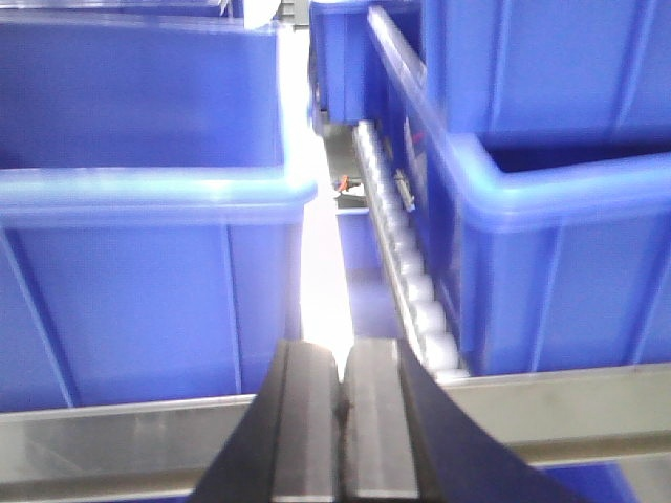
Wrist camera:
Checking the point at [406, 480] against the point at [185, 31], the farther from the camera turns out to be the point at [185, 31].
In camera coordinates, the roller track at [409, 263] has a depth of 47.6 cm.
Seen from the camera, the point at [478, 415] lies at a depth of 34.9 cm.
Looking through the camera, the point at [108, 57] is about 51.5 cm away.
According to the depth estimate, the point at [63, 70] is 51.6 cm from the camera.
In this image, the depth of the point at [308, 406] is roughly 9.1 cm.
